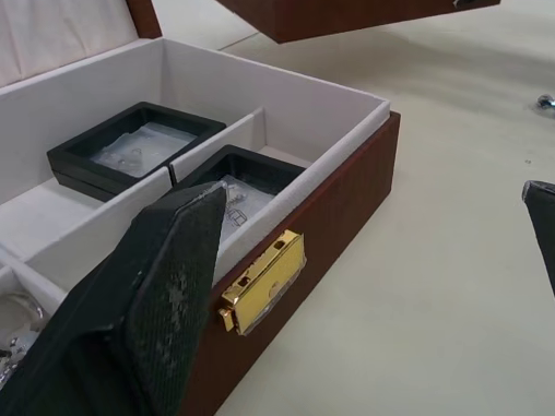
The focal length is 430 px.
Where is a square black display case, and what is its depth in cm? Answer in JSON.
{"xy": [74, 170], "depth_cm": 22.0}
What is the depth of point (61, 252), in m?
0.167
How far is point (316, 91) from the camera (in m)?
0.226
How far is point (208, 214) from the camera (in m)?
0.089
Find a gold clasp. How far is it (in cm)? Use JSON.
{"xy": [249, 296], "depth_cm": 12.8}
